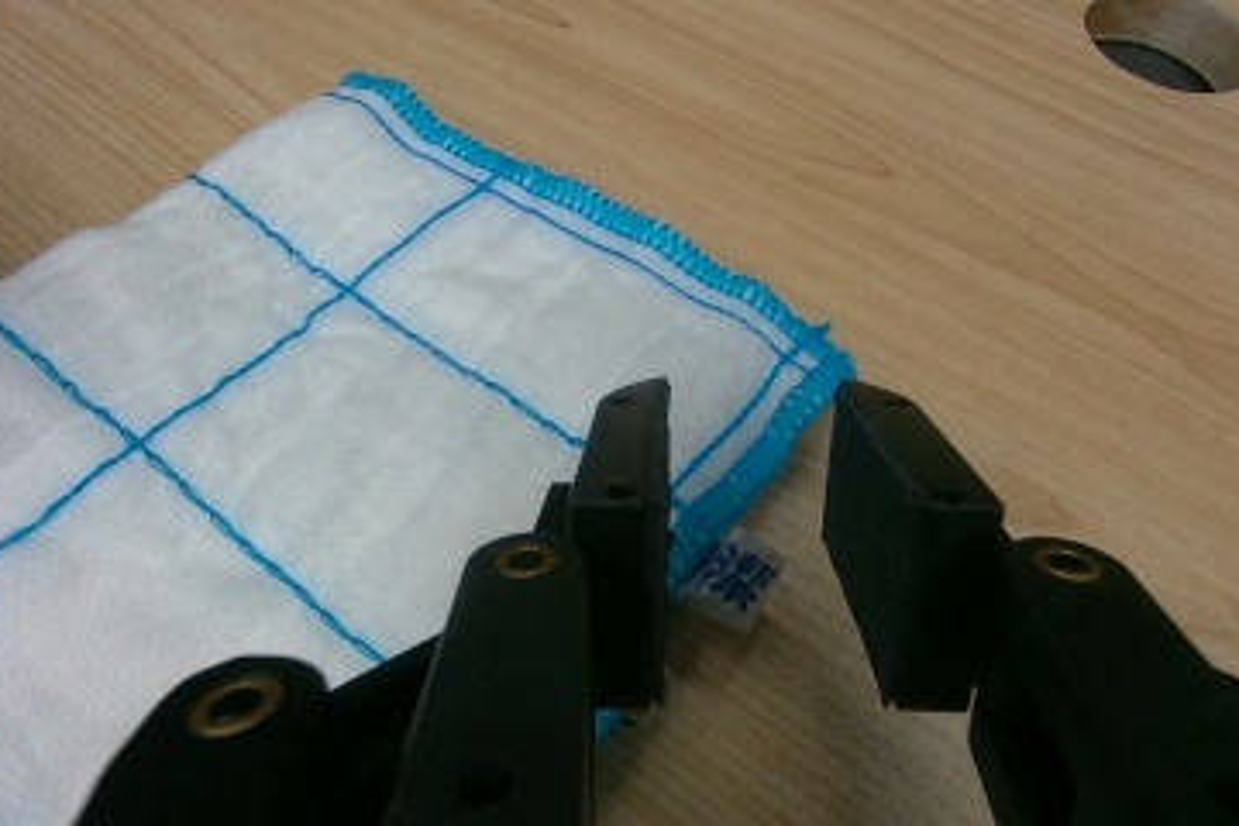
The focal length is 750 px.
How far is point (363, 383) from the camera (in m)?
0.14
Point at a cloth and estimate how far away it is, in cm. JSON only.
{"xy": [294, 397], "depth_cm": 14.2}
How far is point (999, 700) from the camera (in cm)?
7.1
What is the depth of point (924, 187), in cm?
17.9
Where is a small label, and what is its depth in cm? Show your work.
Pixel: (731, 579)
Edges: (710, 619), (755, 537)
Apparent span = √((755 - 710)² + (619 - 537)²) = 94 px
Real span ≈ 1.6 cm
Distance from the camera = focal length × real span / apparent span = 750 × 1.6 / 94 = 12.8 cm
